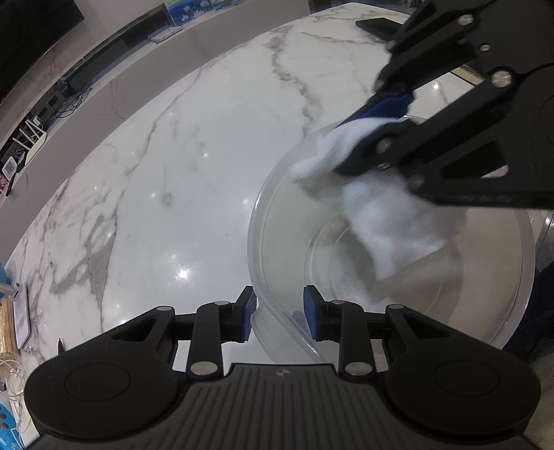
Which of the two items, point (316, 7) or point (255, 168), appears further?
point (316, 7)

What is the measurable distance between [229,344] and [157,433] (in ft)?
0.530

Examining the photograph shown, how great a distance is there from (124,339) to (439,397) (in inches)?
3.65

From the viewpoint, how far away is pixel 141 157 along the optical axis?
1.081 feet

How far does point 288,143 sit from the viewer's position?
0.267 metres

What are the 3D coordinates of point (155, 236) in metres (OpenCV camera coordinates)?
(-0.126, 0.011, 0.253)

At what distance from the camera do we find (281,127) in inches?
11.07

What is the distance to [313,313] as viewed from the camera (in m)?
0.113

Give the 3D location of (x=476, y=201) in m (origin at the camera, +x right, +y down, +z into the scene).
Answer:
(0.059, -0.007, 0.062)

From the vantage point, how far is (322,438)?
0.034 m

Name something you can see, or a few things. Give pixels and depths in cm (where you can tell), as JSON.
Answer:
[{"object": "large clear plastic bowl", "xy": [487, 276]}, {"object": "white cloth", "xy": [388, 227]}, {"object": "white marble table", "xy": [170, 171], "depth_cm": 29.4}, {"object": "dark phone", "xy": [378, 24], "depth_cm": 35.7}]

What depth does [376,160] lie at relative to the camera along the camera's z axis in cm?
11.2

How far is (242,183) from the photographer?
0.256m

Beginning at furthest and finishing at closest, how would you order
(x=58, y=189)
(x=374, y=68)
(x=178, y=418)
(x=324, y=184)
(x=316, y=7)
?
(x=316, y=7) → (x=58, y=189) → (x=374, y=68) → (x=324, y=184) → (x=178, y=418)

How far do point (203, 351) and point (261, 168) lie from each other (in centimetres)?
21.2

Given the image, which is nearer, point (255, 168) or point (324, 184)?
point (324, 184)

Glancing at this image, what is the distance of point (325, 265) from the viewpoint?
0.647ft

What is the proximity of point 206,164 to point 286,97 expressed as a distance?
13.4cm
